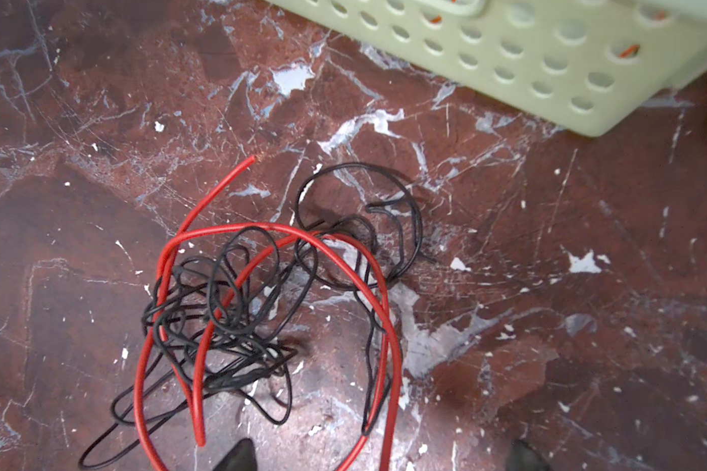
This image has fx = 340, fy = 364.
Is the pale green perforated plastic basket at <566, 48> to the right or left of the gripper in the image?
right
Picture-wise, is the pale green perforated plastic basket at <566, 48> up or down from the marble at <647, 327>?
up
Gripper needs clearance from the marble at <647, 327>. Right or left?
left
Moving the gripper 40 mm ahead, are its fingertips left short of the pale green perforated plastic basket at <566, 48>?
Yes
